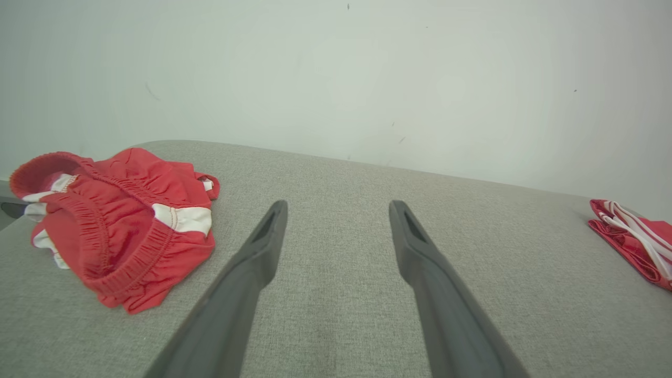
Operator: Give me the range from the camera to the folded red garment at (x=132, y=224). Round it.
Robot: Depth: 0.21 m.
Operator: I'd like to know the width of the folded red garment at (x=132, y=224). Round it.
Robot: About 0.12 m across.
